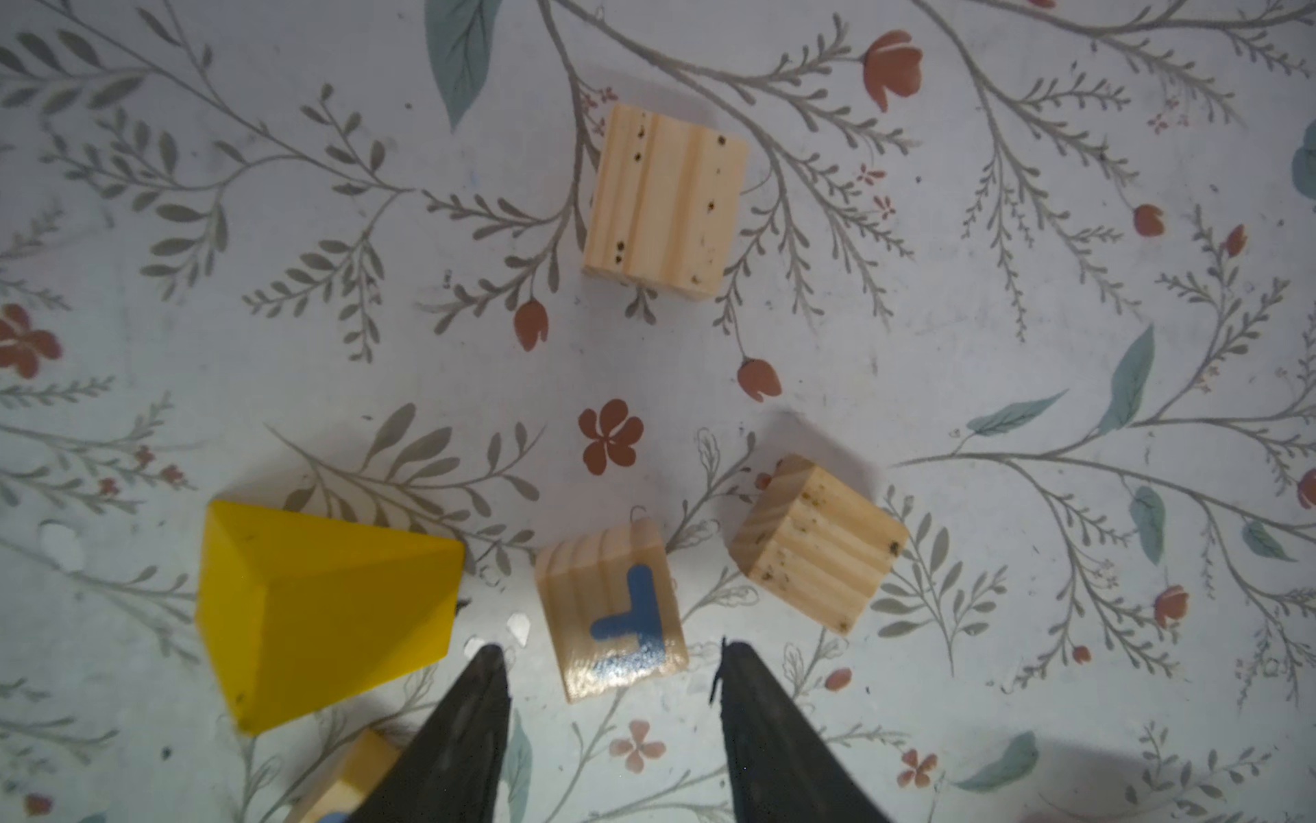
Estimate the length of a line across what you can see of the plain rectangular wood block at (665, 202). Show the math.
Real span ~ 3.0 cm
Edges: (596, 186), (738, 219)
Span in the image = sqrt((738 - 596)**2 + (219 - 186)**2) = 146 px
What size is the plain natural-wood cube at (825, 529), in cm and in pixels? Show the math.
Real span ~ 2.9 cm
Edges: (781, 599), (852, 489)
Span in the image = sqrt((852 - 781)**2 + (599 - 489)**2) = 131 px
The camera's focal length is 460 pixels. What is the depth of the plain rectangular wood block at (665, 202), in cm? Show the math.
Depth = focal length * real span / span in the image = 460 * 3.0 / 146 = 9.5 cm
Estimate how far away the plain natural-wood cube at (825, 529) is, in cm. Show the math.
Depth = focal length * real span / span in the image = 460 * 2.9 / 131 = 10.2 cm
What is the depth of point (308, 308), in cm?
10.3
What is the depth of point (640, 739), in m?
0.12
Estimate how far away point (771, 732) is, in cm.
6.8
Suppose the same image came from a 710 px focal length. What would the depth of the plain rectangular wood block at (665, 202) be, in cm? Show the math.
Depth = focal length * real span / span in the image = 710 * 3.0 / 146 = 14.6 cm
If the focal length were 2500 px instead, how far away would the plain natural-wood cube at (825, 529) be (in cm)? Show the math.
Depth = focal length * real span / span in the image = 2500 * 2.9 / 131 = 55.3 cm
